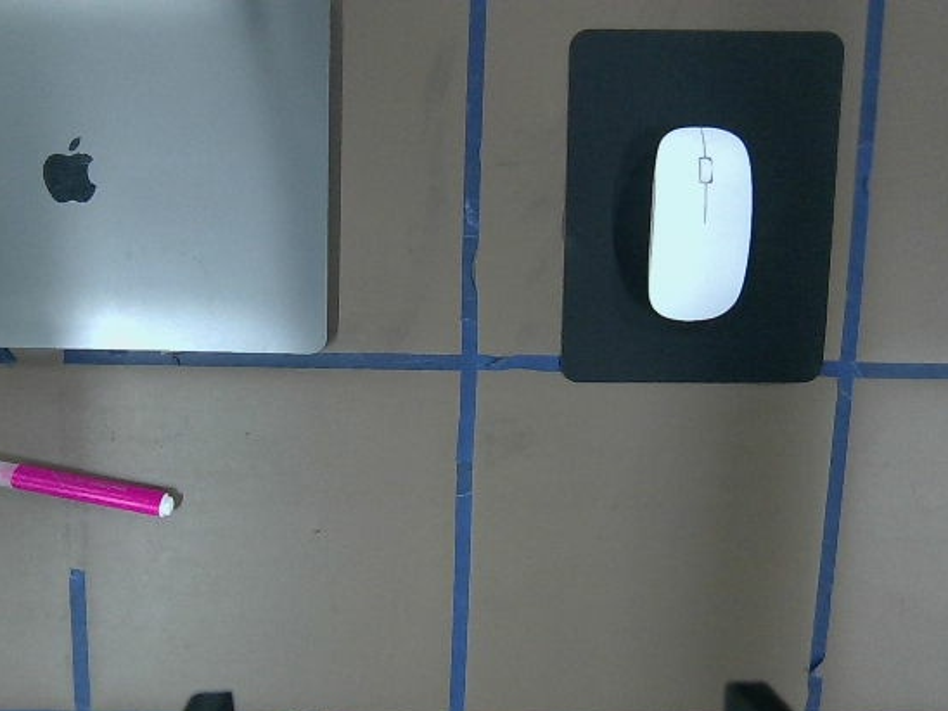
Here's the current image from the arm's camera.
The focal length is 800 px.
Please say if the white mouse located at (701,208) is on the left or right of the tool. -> Right.
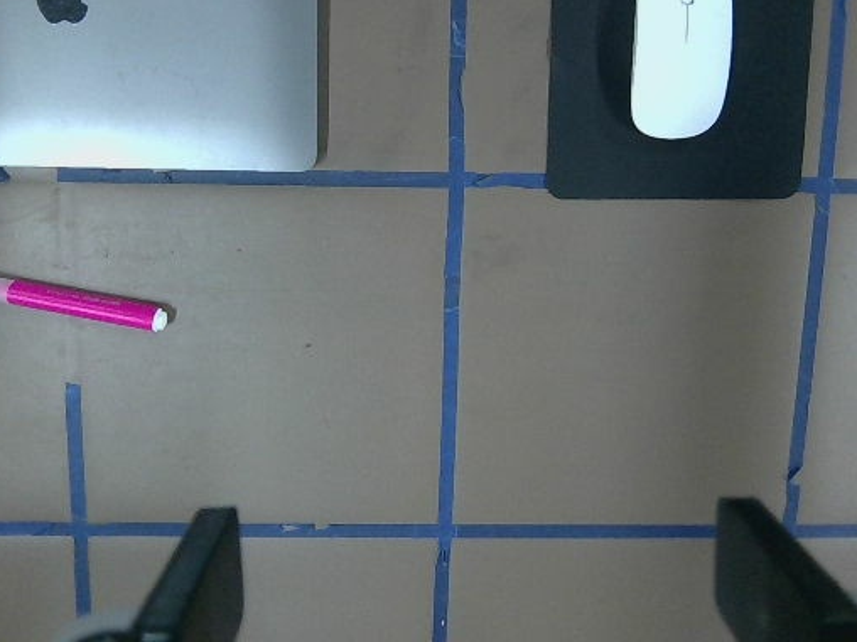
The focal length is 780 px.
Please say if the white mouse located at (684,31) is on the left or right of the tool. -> Right.
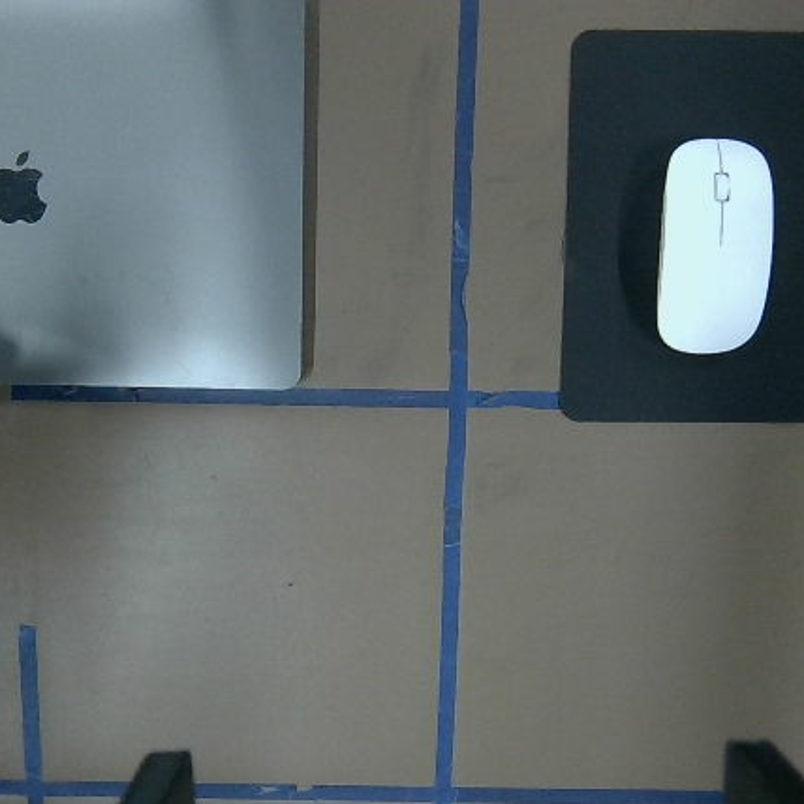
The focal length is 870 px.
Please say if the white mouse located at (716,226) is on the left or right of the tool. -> Right.
